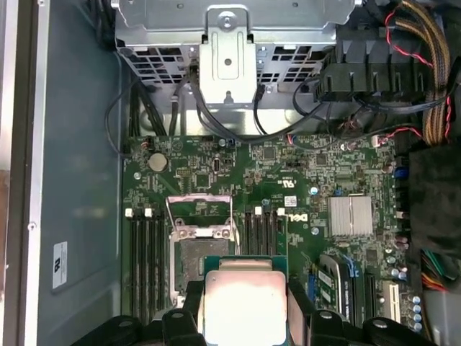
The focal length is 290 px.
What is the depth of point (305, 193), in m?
0.32
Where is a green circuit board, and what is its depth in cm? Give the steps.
Position in the image: (277, 180)
Edges: (122, 228), (396, 223)
Span in pixels = sqrt((396 - 122)^2 + (228 - 223)^2) = 274 px
Actual span ≈ 30.0 cm
Depth = focal length * actual span / span in pixels = 290 * 30.0 / 274 = 31.8 cm
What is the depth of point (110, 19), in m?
0.24
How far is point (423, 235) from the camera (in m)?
0.27
